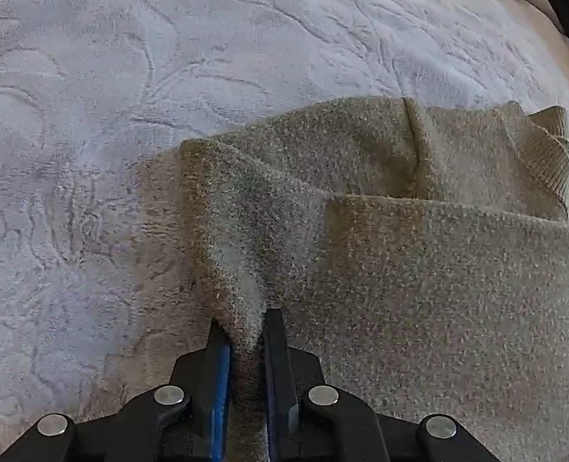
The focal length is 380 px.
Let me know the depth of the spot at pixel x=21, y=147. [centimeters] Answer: 12.5 centimeters
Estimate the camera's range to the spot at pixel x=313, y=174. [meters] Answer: 0.142 meters
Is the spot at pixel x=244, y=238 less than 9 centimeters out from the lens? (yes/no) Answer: no
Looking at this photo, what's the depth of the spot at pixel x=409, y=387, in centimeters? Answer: 12.7 centimeters
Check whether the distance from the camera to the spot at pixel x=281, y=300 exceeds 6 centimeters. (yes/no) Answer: yes
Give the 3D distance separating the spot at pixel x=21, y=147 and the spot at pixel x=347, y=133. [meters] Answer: 0.138 meters
